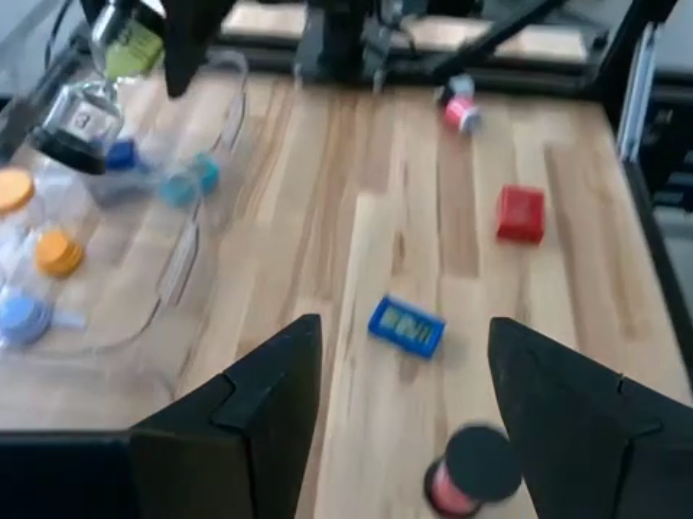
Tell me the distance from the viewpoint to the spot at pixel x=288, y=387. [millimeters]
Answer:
76 millimeters
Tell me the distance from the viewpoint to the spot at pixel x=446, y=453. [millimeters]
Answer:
276 millimeters
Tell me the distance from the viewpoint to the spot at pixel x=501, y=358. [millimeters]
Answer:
97 millimeters
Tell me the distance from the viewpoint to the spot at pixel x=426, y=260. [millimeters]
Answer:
475 millimeters
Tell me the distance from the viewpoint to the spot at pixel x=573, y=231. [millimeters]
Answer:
499 millimeters
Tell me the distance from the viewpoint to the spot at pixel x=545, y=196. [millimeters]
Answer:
487 millimeters
